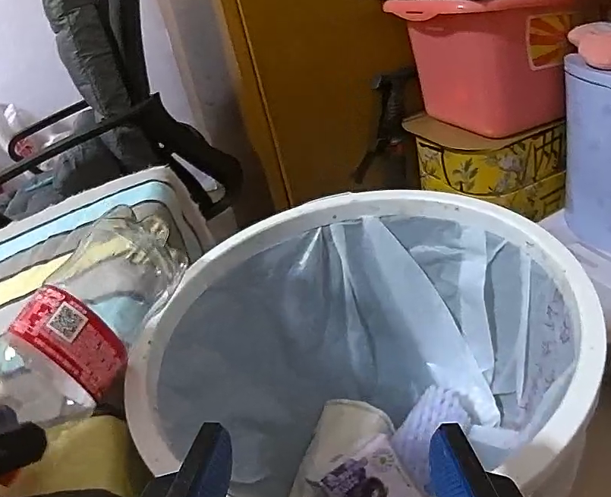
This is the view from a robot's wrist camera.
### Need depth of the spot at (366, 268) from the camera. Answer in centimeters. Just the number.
33.1

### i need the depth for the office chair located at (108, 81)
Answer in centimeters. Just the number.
57.8

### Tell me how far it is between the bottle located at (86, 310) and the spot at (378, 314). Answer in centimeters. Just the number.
21.2

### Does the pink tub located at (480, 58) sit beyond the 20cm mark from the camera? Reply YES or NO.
YES

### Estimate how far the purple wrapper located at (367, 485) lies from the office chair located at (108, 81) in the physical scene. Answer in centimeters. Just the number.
58.7

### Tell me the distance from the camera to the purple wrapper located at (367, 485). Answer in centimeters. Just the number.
23.4

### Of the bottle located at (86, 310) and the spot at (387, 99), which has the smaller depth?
bottle located at (86, 310)

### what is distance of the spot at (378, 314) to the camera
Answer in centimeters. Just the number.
34.0

